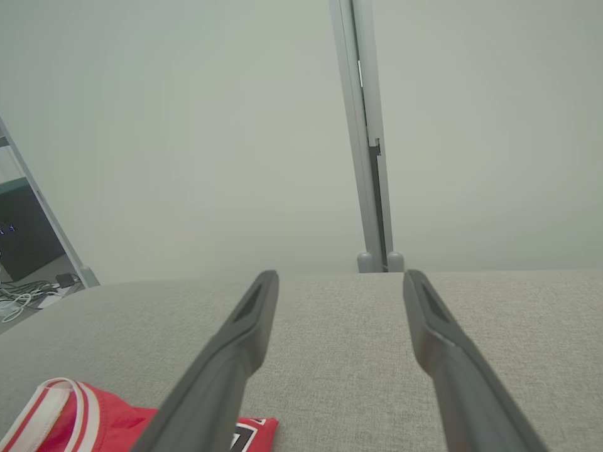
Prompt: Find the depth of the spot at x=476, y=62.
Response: 537 millimeters

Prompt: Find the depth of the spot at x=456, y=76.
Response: 556 millimeters

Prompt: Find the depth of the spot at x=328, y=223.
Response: 761 millimeters

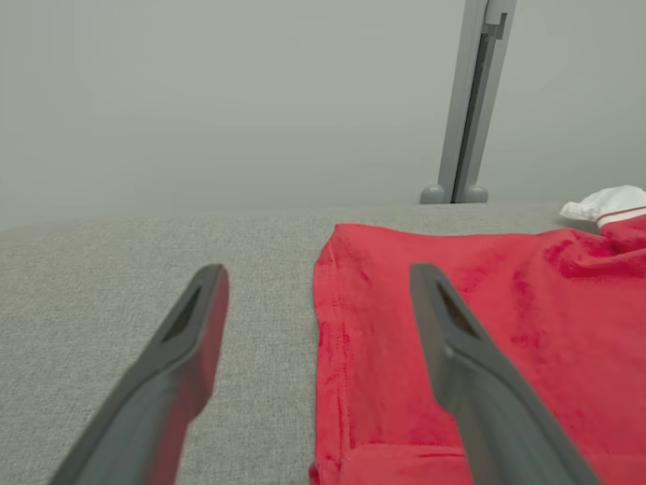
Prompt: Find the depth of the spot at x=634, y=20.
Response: 645 millimeters

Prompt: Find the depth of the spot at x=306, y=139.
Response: 723 millimeters

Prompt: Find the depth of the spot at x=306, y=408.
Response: 230 millimeters

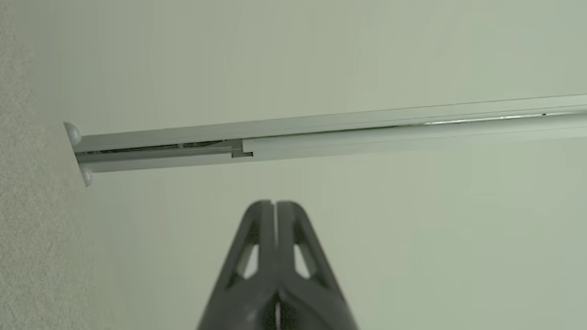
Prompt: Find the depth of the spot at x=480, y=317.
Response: 1005 millimeters

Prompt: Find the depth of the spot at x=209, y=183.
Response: 799 millimeters

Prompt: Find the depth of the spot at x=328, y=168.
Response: 804 millimeters

